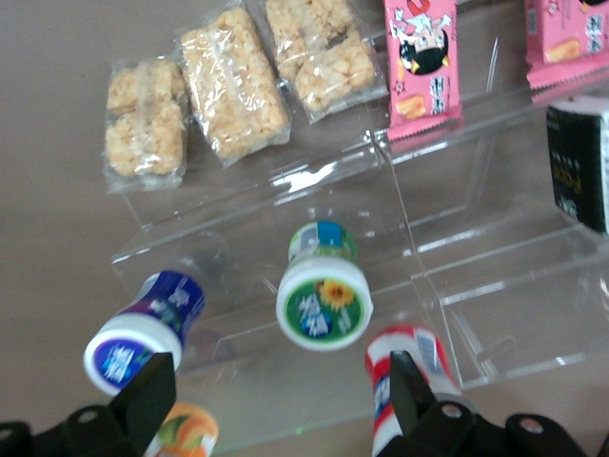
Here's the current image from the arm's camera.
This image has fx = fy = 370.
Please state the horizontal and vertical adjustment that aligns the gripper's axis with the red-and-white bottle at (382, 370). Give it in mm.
You'd move 52 millimetres right and 35 millimetres down.

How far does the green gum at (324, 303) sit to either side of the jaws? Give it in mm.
18 millimetres right, more or less.

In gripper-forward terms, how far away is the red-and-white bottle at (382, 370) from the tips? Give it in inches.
Approximately 2.0 inches.

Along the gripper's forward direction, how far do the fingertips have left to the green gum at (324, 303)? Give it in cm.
The green gum at (324, 303) is 5.3 centimetres ahead.

